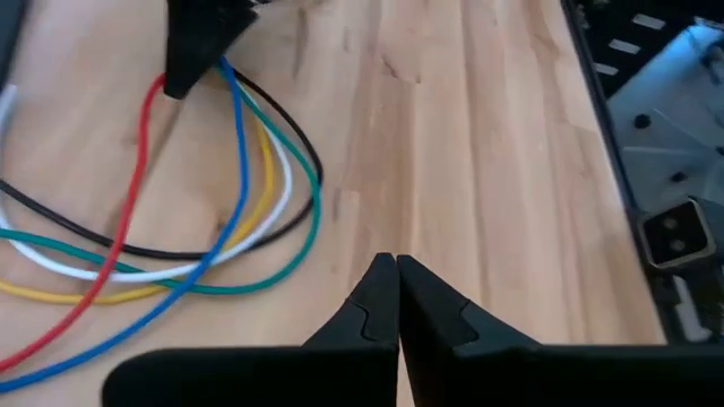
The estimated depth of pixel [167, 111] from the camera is 25.7 centimeters.
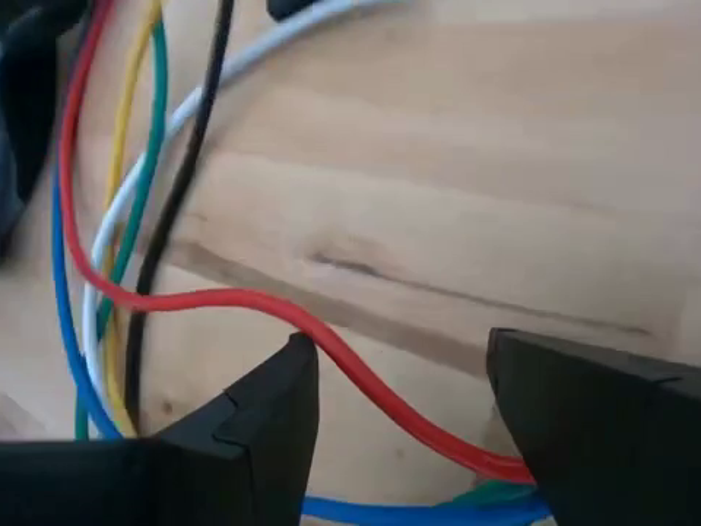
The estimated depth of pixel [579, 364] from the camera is 7.4 centimeters.
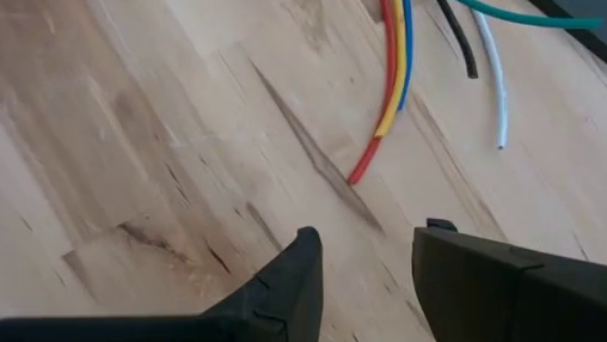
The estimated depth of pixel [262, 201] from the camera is 17.4 centimeters.
